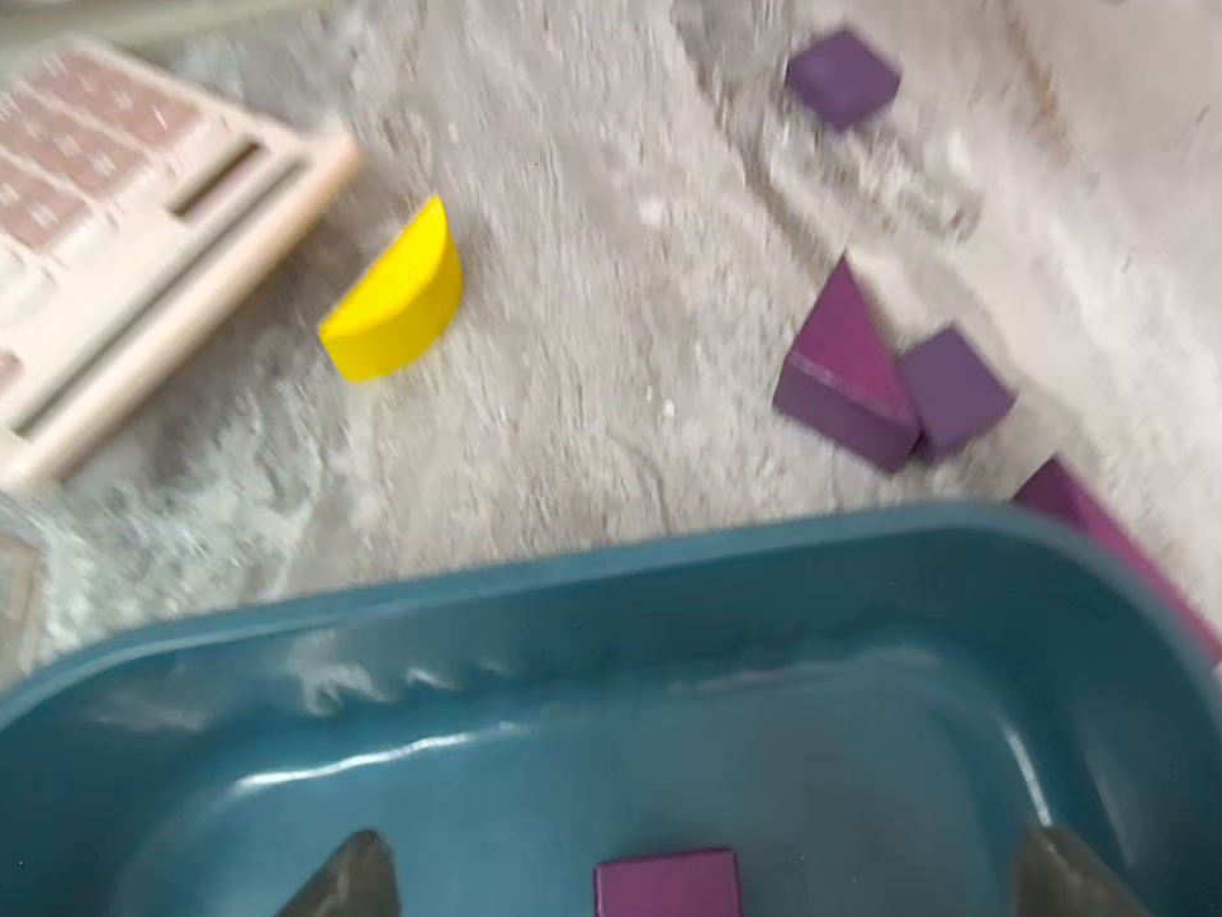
Q: Camera-to-yellow half-round block range in cm? Just the number.
A: 23.5
Q: How long is the yellow half-round block, measured along its longest visible side in cm? Just the number.
A: 4.6
